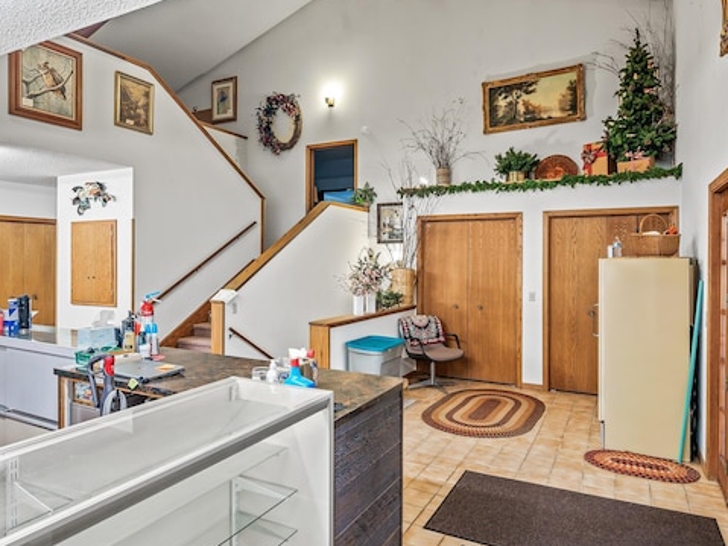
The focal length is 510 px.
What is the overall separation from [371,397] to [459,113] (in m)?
5.24

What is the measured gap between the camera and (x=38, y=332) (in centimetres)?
390

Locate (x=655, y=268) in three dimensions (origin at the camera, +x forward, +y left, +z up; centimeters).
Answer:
(369, -210, 3)

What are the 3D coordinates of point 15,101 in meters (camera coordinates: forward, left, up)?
(4.22, 2.93, 1.44)

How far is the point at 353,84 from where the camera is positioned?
24.1ft

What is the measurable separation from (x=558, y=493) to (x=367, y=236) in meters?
4.42

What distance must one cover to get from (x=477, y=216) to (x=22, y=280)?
19.7ft

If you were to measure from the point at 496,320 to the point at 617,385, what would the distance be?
2.27 meters

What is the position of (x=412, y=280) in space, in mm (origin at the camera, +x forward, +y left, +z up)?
(6424, -614, -94)

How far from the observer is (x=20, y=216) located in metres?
6.59

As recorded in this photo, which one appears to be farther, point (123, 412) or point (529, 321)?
point (529, 321)

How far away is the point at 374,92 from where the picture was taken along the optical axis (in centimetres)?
717

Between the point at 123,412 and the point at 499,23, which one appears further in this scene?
the point at 499,23

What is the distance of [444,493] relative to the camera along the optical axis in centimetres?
321

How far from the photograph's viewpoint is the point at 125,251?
5.43 meters

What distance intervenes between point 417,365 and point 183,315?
9.43 feet

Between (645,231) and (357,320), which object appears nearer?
(645,231)

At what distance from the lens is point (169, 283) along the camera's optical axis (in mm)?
5839

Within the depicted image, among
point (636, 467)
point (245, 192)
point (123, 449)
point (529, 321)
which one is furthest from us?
point (245, 192)

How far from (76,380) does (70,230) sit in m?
3.70

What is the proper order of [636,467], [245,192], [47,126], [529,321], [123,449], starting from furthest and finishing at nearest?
[245,192] → [529,321] → [47,126] → [636,467] → [123,449]

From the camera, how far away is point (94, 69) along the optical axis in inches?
193

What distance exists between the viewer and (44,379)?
3.48m
